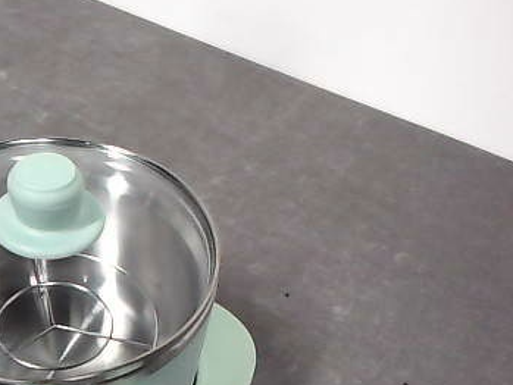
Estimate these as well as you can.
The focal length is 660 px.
4 inches of clearance, enough for the lid knob at (49,219)? Reply YES or NO.
YES.
Find the depth of the lid knob at (49,219). No need to be exact.
11 inches.
